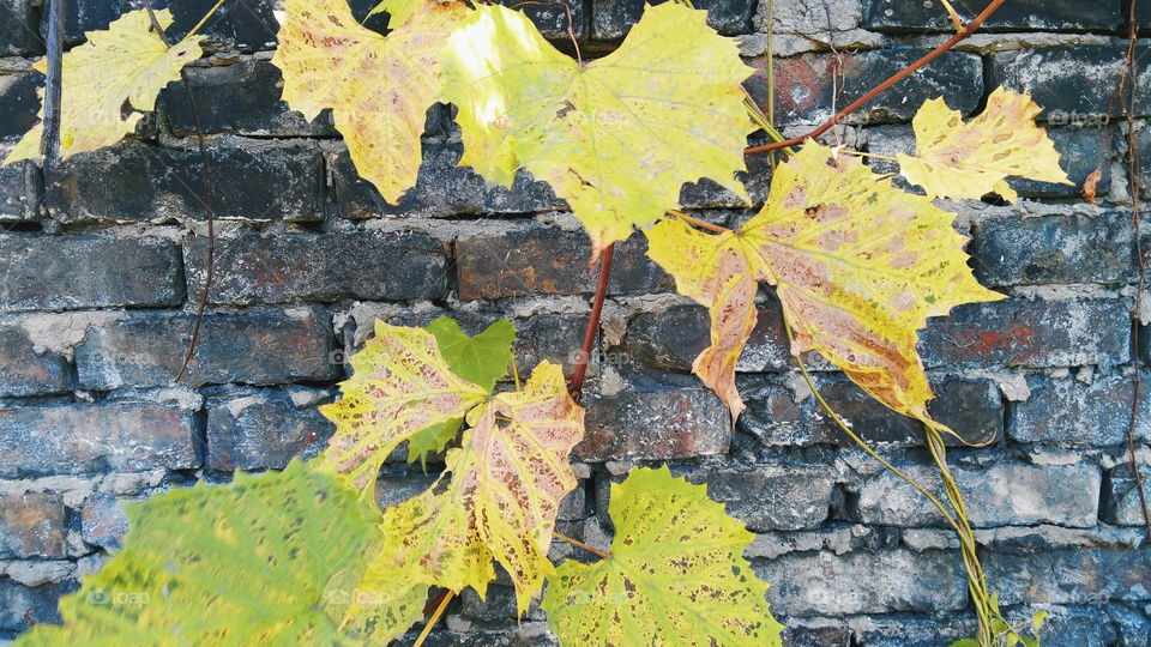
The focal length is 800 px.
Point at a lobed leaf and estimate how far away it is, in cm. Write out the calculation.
Location: (980, 149)
Opposite edges: (897, 156), (1054, 144)
Apparent span = sqrt((1054 - 897)**2 + (156 - 144)**2) = 157 px
True span ~ 12.4 cm
Distance = focal length * true span / apparent span = 800 * 12.4 / 157 = 63.2 cm
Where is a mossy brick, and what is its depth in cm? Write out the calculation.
Location: (184, 183)
Opposite edges: (47, 186), (323, 181)
Apparent span = sqrt((323 - 47)**2 + (186 - 181)**2) = 276 px
True span ~ 26.4 cm
Distance = focal length * true span / apparent span = 800 * 26.4 / 276 = 76.5 cm
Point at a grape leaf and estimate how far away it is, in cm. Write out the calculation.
Location: (833, 274)
Opposite edges: (654, 243), (999, 298)
Apparent span = sqrt((999 - 654)**2 + (298 - 243)**2) = 349 px
True span ~ 23.9 cm
Distance = focal length * true span / apparent span = 800 * 23.9 / 349 = 54.8 cm
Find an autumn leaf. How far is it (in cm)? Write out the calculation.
Location: (495, 494)
Opposite edges: (433, 582), (565, 384)
Apparent span = sqrt((565 - 433)**2 + (582 - 384)**2) = 238 px
True span ~ 17.0 cm
Distance = focal length * true span / apparent span = 800 * 17.0 / 238 = 57.1 cm
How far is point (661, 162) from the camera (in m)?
0.46
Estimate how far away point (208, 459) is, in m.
0.80
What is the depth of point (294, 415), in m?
0.79
